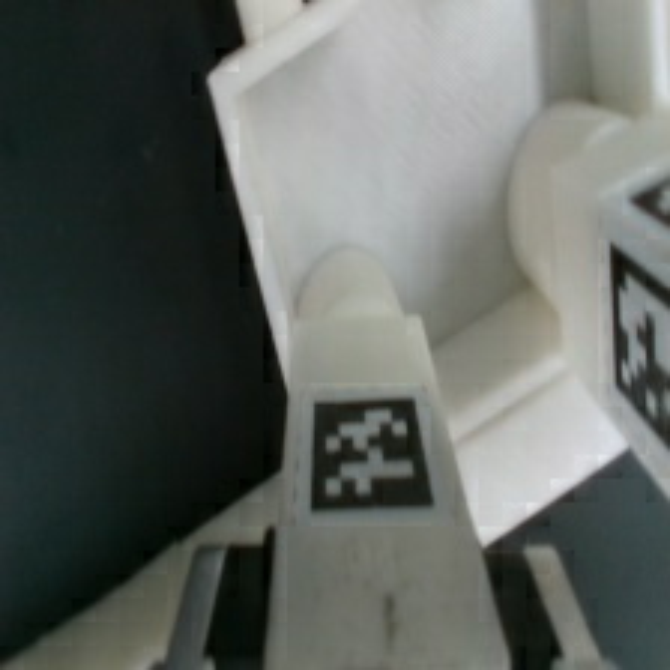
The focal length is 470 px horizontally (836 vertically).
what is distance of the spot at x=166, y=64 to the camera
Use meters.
0.12 meters.
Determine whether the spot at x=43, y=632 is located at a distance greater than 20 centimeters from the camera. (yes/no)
No.
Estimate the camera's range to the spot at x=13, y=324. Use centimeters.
13 centimeters.
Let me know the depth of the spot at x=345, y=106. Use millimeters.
130 millimeters.
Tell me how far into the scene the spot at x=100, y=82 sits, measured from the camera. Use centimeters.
12 centimeters.
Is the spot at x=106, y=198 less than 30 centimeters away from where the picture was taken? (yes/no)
Yes.
